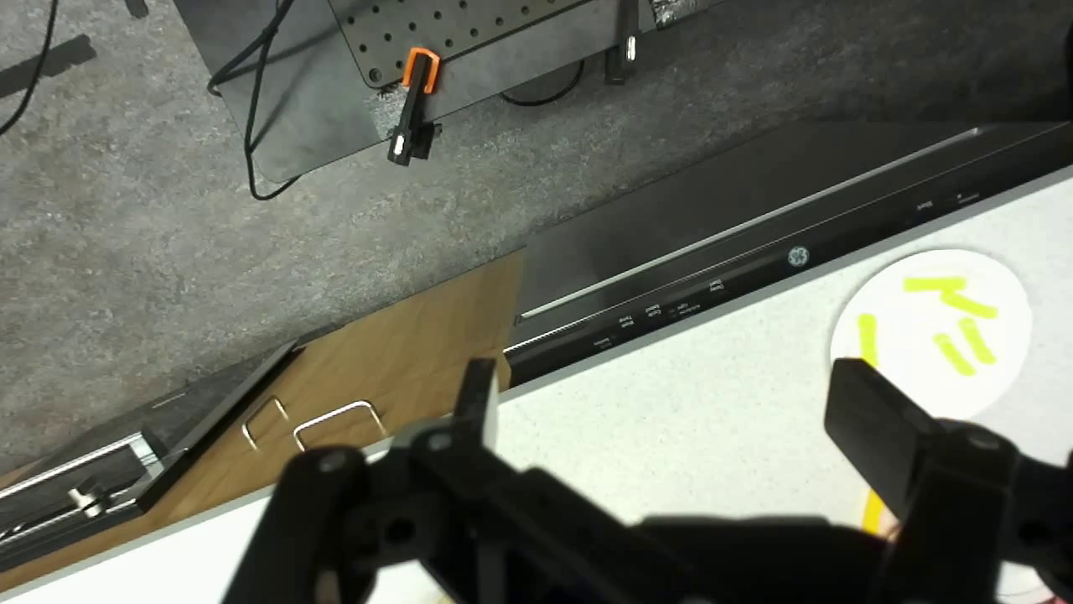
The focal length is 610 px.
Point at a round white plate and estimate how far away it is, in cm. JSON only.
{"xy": [909, 348], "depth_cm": 54.3}
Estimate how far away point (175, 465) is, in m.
0.883
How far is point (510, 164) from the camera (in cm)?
129.2
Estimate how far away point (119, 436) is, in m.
1.032
